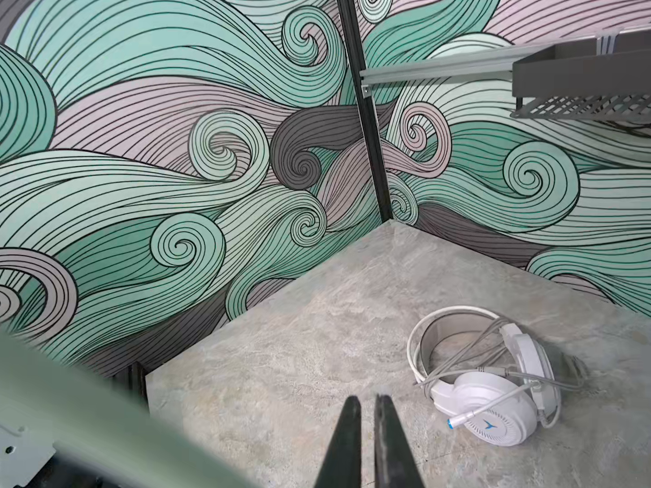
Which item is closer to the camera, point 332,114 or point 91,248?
point 91,248

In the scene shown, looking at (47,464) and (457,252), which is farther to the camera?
(457,252)

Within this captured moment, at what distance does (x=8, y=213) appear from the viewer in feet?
1.888

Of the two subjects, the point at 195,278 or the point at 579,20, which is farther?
the point at 195,278

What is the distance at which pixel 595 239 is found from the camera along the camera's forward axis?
0.472m

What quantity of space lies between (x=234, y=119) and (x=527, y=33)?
0.577 m

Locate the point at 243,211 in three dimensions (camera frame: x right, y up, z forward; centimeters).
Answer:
(-19.0, 7.4, 76.4)

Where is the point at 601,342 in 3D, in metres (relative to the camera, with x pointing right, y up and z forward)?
(0.435, -0.146, 0.424)

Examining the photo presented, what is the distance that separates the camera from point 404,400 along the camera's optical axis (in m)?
0.464

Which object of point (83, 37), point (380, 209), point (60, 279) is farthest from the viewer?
point (380, 209)

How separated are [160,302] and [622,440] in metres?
0.834

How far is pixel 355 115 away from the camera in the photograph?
83.4cm

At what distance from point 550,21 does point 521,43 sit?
4.7 cm

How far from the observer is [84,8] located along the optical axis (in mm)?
538

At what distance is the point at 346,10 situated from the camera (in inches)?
28.28

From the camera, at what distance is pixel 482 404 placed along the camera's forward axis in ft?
1.115

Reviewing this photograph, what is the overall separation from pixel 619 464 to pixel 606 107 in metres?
0.379

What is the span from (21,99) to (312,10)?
0.554 metres

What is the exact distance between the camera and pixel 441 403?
15.92 inches

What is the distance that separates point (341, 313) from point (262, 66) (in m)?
0.540

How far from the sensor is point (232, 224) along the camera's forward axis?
0.759 metres

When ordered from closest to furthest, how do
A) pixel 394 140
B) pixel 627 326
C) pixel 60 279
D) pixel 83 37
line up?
pixel 627 326 < pixel 83 37 < pixel 60 279 < pixel 394 140

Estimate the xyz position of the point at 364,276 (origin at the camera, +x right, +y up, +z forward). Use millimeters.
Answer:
(102, -74, 743)
